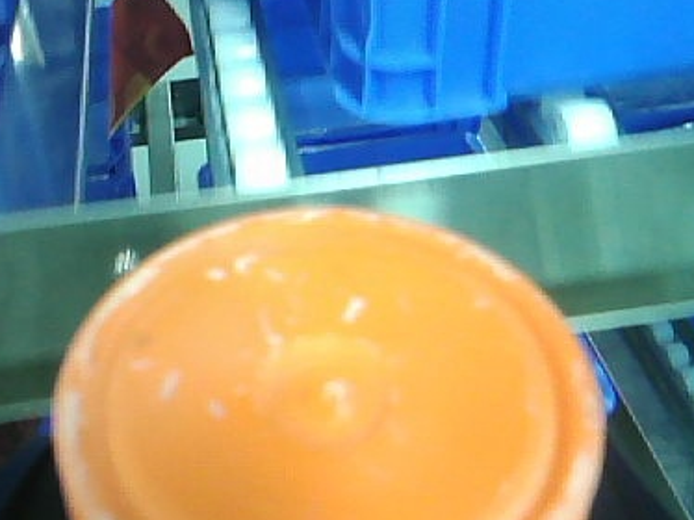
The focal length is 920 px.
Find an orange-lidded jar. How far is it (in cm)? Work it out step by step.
Position in the image: (327, 403)
Endpoints: (56, 462), (602, 462)
Span in pixels = 602 - 56 = 546 px
True span ~ 4.8 cm
Depth = focal length * true span / span in pixels = 920 * 4.8 / 546 = 8.1 cm
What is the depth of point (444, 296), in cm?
9.2
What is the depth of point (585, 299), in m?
0.383
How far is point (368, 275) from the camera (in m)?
0.094
